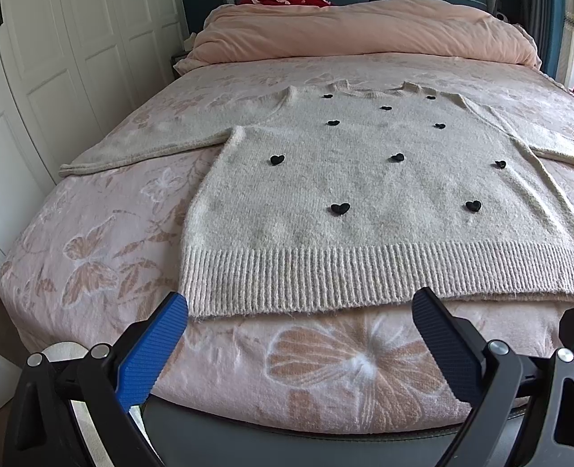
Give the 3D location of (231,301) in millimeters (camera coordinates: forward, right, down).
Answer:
(224, -46, 57)

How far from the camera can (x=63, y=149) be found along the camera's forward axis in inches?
35.98

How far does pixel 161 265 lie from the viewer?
0.883 feet

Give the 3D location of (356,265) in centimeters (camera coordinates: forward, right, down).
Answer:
(23.4, 6.0, 2.8)

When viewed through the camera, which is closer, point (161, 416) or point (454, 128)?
point (161, 416)

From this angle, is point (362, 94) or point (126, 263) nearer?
point (126, 263)

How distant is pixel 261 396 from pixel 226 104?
55.3 centimetres

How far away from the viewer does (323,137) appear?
1.304 ft

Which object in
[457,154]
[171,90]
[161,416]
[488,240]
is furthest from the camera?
[171,90]

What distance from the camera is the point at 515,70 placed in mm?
772

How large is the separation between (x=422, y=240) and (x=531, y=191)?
0.206 m

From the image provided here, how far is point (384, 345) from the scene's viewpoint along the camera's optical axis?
0.634 feet

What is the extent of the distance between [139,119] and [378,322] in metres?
0.705

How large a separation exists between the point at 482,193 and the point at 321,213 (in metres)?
0.201

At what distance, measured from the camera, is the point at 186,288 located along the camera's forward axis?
233 mm

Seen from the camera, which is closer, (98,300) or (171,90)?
(98,300)

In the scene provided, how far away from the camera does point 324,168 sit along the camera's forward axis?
0.340 metres

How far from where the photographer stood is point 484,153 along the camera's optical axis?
332mm

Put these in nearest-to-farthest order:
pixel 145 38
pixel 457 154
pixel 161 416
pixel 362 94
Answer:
pixel 161 416 → pixel 457 154 → pixel 362 94 → pixel 145 38

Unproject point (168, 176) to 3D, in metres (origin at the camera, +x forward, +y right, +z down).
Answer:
(0.388, -0.180, -0.083)

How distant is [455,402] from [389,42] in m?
1.114

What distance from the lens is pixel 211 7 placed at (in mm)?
1517

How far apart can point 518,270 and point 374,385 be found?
0.568 ft
